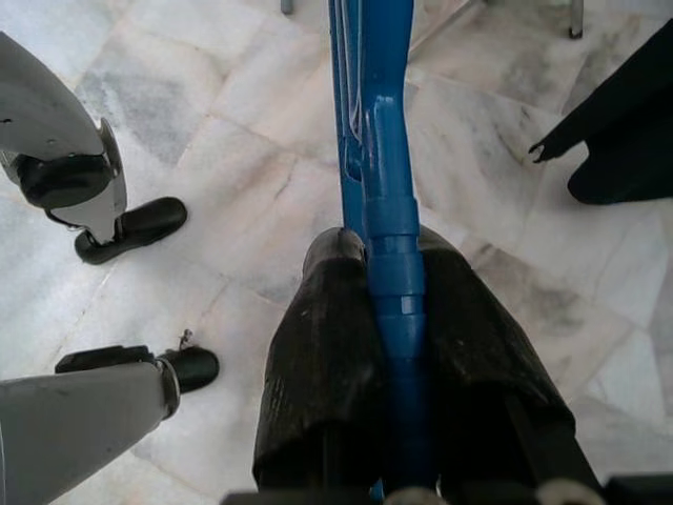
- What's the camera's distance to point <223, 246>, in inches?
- I'd estimate 28.8 in.
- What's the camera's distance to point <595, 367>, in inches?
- I'd estimate 30.8 in.
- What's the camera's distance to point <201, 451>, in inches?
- I'd estimate 26.0 in.
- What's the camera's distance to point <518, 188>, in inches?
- I'd estimate 33.1 in.
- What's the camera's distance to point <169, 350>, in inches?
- I'd estimate 26.6 in.
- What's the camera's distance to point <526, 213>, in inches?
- I'd estimate 32.7 in.
